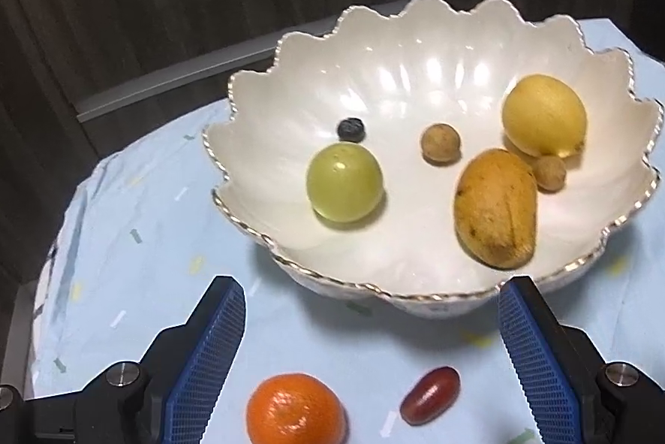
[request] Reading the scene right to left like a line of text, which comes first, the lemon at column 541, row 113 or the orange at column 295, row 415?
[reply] the lemon
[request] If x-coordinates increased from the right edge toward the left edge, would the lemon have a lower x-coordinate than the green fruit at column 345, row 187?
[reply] yes
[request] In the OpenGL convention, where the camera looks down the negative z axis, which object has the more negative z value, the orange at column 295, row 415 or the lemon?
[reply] the lemon
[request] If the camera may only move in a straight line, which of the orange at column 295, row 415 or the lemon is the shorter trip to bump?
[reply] the orange
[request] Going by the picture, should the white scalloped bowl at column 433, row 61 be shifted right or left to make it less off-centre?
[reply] left
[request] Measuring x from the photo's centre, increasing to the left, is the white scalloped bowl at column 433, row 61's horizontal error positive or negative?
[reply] negative
